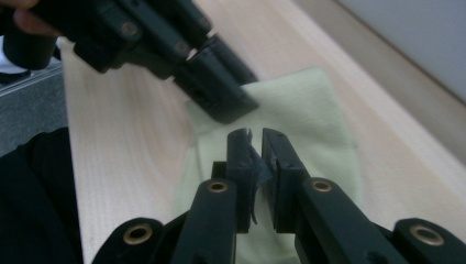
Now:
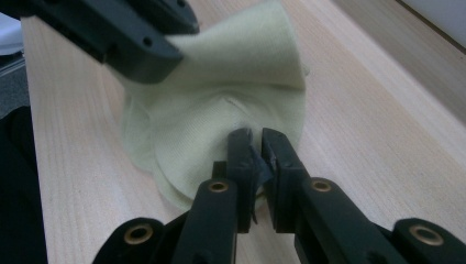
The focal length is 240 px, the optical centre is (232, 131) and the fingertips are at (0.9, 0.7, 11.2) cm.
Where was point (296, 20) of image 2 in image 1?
[330, 79]
